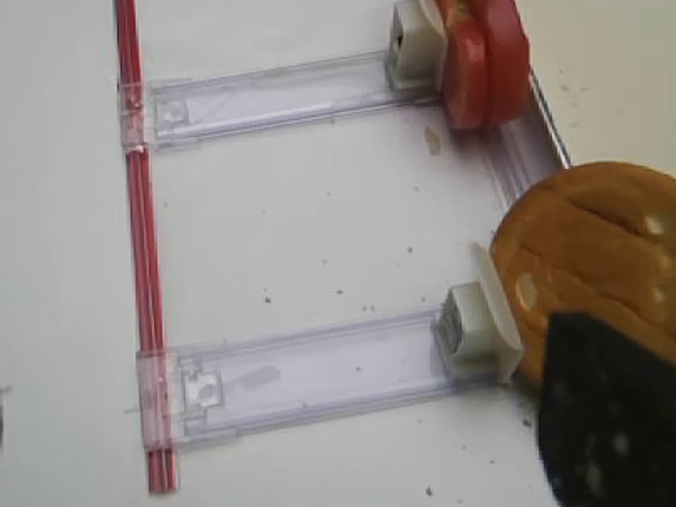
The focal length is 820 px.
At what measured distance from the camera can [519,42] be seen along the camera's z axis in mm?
331

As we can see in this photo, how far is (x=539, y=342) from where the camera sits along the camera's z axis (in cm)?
31.1

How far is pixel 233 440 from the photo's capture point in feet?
1.062

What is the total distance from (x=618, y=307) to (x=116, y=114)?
0.241 meters

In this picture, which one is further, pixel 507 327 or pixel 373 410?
pixel 373 410

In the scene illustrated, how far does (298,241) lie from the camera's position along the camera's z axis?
1.185 feet

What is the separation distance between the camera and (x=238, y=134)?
1.263 feet

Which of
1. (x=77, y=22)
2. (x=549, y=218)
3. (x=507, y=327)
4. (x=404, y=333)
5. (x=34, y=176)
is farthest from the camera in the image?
(x=77, y=22)

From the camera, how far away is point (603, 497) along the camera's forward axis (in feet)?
0.353

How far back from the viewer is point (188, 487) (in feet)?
1.039

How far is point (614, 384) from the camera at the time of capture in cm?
10.2

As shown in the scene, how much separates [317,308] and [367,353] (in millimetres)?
28

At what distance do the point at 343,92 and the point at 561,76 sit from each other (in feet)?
0.338

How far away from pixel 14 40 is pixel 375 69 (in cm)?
18.9

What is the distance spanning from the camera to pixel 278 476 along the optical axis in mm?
319

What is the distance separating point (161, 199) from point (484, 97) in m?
0.149

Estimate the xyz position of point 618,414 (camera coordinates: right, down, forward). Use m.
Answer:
(0.033, 0.019, 0.102)

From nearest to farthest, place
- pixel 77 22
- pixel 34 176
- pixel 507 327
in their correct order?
pixel 507 327 → pixel 34 176 → pixel 77 22

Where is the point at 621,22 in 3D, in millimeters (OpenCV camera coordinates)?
(139, -114, 411)

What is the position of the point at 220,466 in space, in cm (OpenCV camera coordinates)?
(-4.5, 8.1, 32.0)

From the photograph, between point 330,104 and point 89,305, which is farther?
point 330,104

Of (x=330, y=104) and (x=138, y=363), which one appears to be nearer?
(x=138, y=363)

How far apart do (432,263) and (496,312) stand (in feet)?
0.223
